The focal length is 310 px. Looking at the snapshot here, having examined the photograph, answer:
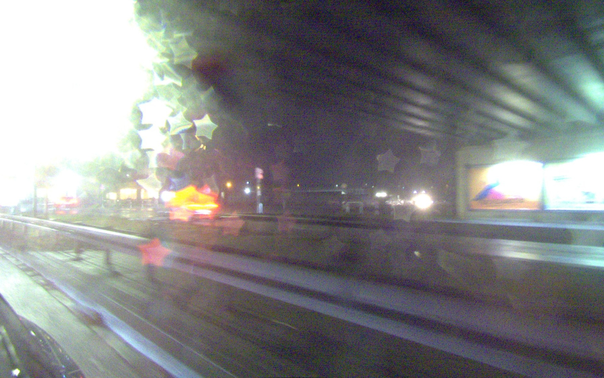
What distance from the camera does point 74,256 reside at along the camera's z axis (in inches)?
287

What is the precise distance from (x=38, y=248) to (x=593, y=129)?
24699mm

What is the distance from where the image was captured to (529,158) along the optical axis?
18.2m

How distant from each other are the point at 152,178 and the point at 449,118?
46926 millimetres

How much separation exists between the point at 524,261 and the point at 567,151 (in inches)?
250

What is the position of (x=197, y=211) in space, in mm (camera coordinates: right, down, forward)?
(-5628, 1283, 17654)

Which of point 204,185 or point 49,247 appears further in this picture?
point 204,185

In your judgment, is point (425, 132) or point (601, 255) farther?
point (425, 132)

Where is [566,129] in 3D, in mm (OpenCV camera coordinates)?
(14424, -3048, 16818)

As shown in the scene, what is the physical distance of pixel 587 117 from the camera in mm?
14408

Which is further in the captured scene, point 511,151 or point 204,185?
point 204,185

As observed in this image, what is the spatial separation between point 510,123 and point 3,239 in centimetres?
2095

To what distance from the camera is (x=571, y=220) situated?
1683 centimetres

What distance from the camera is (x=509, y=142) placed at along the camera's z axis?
62.8 ft

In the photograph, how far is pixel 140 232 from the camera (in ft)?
44.5

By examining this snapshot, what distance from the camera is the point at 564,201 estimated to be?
17.0 m

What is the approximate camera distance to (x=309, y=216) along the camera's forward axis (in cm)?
1018

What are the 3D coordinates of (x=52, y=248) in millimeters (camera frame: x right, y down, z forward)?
(-6643, 1593, 8506)

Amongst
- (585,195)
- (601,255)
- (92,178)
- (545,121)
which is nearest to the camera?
(601,255)

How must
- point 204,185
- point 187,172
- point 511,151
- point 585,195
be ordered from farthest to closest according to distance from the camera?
point 204,185 → point 187,172 → point 511,151 → point 585,195

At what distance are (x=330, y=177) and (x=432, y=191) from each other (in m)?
50.4

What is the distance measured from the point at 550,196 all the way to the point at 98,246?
2148 cm

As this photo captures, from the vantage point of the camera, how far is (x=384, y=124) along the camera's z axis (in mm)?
15102
